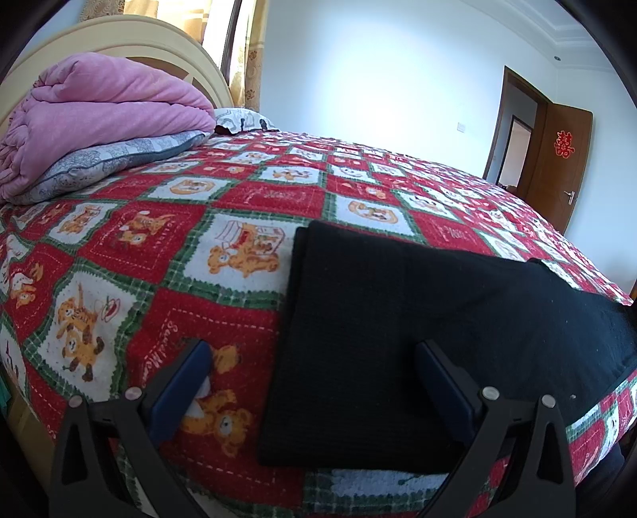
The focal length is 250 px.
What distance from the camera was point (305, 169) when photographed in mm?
339

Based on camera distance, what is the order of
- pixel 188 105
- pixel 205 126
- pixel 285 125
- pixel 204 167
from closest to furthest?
1. pixel 204 167
2. pixel 188 105
3. pixel 205 126
4. pixel 285 125

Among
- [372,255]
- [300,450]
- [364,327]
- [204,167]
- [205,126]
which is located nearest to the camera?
[300,450]

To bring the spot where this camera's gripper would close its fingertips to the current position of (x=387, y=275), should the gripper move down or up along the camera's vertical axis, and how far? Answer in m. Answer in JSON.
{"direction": "up", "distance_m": 0.033}

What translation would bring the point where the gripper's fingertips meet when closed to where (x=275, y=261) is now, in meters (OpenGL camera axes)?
(-0.021, 0.041, -0.017)

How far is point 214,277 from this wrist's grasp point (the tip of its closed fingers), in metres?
0.064

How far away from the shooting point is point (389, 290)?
0.384 feet

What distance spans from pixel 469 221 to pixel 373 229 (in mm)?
208

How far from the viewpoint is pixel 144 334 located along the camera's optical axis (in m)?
0.099

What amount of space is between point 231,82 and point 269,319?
1.831 meters

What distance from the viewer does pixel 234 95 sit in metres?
1.302

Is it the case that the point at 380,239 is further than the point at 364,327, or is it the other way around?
the point at 380,239

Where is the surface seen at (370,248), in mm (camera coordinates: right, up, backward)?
(33, 13, -130)

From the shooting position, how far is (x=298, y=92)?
1.794 m

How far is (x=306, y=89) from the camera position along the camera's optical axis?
69.88 inches

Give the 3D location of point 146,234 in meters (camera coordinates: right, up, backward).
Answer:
(-0.126, 0.029, -0.155)

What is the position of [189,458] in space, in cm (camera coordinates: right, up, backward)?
(-4.7, -7.2, -6.5)

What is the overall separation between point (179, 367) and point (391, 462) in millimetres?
87

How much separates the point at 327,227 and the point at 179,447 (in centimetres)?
13.3

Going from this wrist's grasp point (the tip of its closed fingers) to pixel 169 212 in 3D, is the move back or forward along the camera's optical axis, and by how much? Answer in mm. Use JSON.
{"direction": "forward", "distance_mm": 51}

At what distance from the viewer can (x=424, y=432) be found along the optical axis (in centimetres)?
7.2

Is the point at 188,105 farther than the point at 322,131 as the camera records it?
No

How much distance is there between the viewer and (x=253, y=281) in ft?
0.441

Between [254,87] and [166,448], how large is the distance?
6.317ft

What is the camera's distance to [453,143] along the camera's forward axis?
6.266 ft

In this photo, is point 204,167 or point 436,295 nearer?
point 436,295

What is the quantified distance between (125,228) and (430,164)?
142.4cm
